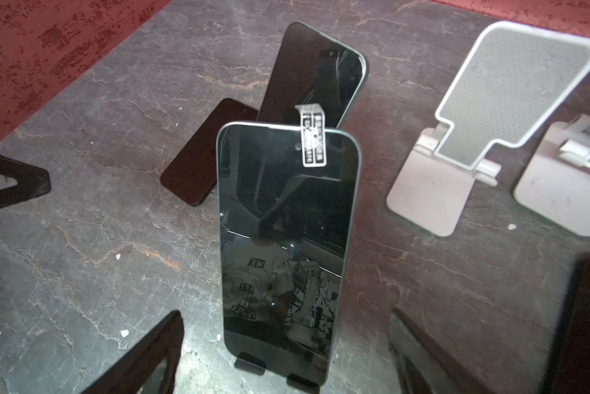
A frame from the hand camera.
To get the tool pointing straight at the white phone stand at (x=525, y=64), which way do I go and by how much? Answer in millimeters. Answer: 173mm to the right / 93mm up
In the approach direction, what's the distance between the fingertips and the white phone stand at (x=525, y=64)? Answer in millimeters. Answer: approximately 116mm
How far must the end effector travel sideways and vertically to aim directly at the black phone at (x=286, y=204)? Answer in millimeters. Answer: 4mm to the right / 34mm up
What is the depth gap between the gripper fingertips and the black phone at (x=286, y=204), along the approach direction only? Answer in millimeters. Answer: approximately 36mm
